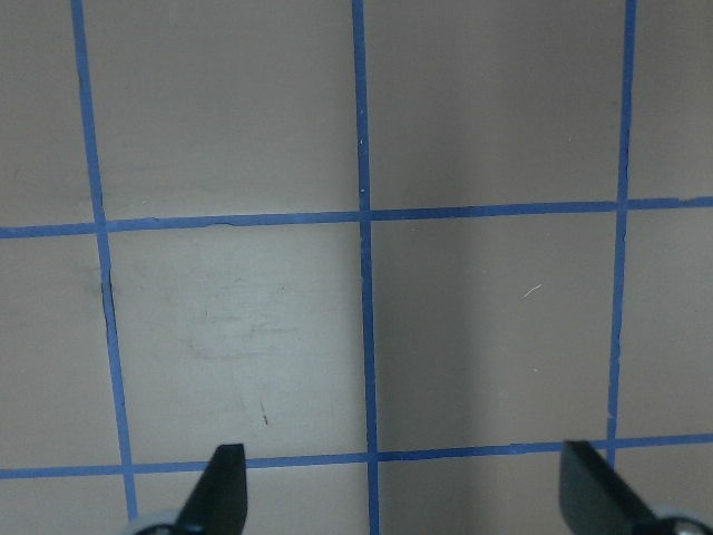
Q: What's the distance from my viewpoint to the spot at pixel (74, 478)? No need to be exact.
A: About 507 mm
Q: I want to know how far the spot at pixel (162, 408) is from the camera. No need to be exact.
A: About 499 mm
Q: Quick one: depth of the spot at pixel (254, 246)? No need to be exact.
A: About 479 mm
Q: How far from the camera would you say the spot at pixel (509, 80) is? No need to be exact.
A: About 463 mm
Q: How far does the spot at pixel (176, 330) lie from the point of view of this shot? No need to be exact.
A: About 488 mm
